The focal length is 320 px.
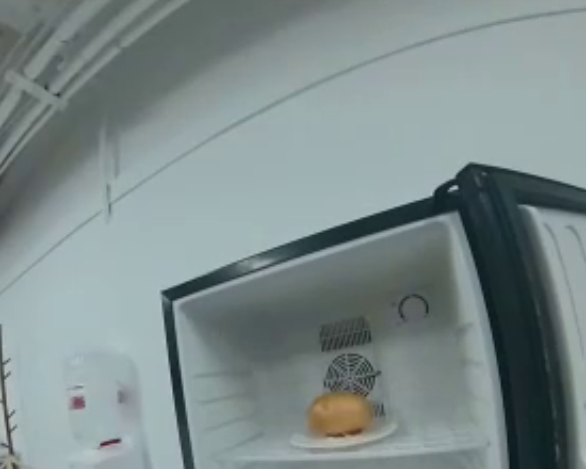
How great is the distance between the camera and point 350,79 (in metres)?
1.29

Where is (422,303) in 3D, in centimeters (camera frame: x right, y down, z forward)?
(21.0, 10.2, 50.0)

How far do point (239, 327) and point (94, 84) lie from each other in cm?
234.2

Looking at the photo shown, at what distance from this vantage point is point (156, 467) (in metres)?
1.05

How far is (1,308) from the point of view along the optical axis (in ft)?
6.37

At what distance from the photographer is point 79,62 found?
1.47 meters

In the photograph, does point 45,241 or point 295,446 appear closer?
point 295,446

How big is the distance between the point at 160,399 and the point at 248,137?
1.18 meters

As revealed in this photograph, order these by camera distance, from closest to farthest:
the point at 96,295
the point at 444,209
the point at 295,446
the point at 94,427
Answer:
the point at 444,209
the point at 295,446
the point at 94,427
the point at 96,295

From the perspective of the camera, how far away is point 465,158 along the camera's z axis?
103.8cm

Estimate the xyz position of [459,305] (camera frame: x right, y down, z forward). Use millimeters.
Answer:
(200, 76, 364)

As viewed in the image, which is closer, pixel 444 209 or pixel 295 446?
pixel 444 209

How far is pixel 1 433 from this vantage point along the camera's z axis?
1.47 meters

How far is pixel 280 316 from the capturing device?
0.58 metres

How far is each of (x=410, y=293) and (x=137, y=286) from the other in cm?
125.6

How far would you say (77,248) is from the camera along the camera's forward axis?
5.412ft

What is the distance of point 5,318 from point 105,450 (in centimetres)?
170.9

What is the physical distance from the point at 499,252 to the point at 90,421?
147.2 cm

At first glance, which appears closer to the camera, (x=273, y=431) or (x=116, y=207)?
(x=273, y=431)

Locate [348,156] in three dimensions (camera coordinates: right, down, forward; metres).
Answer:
(0.197, -0.279, 1.190)

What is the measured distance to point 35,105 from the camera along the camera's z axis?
1.57 meters

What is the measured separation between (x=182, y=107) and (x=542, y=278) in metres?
1.68

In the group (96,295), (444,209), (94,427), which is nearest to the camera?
(444,209)
